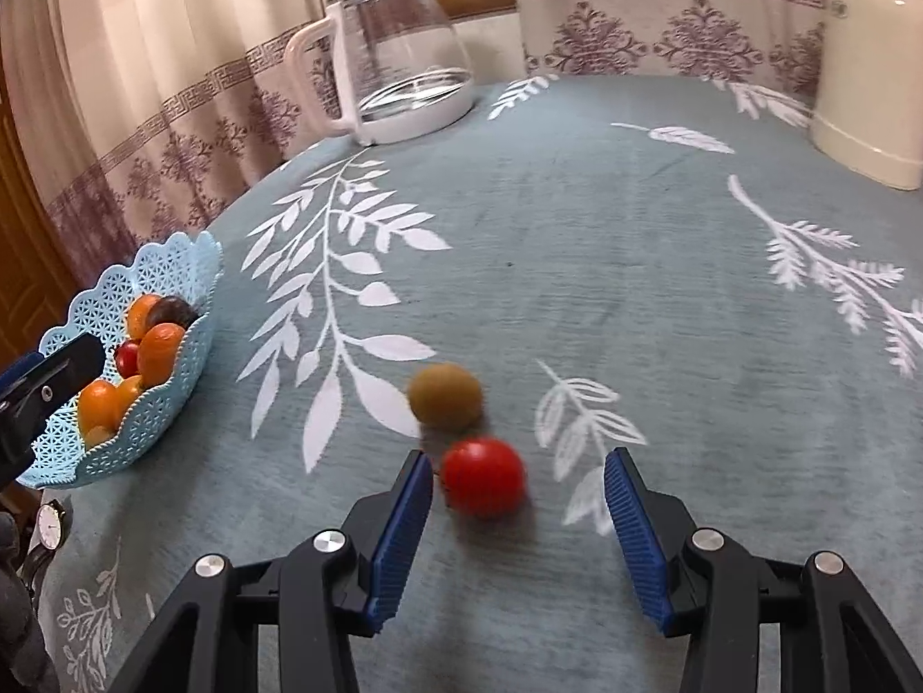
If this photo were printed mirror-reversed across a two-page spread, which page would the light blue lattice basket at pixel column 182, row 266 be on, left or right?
right
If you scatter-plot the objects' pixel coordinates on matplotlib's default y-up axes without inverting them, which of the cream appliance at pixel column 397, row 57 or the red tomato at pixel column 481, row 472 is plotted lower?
the cream appliance
